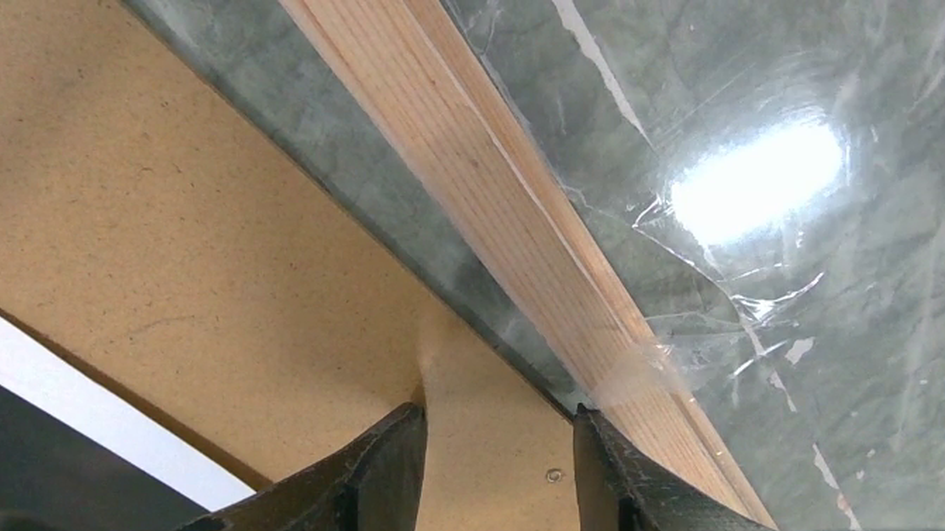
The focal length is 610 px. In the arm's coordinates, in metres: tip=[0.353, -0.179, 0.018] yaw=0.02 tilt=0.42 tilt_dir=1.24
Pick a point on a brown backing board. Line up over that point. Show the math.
Brown backing board: pixel (127, 219)
Spot straight below the gripper: (494, 395)
Error right in the picture ~ -0.073 m
Error up in the picture ~ 0.049 m
Picture right, in the arm's axes = (cos(yaw), sin(yaw)) = (cos(0.02), sin(0.02)) = (1.000, 0.020)
Picture up, in the arm's axes = (-sin(yaw), cos(yaw)) = (-0.020, 1.000)
Move = error right * picture right + error up * picture up = -0.073 * (1.000, 0.020) + 0.049 * (-0.020, 1.000) = (-0.074, 0.048) m
New position = tip + move = (0.353, -0.179) + (-0.074, 0.048) = (0.279, -0.131) m
Length of the move = sqrt((-0.074)**2 + 0.048**2) = 0.088 m
Lined up to begin with (within 0.02 m)? 0.088 >= 0.02, so no
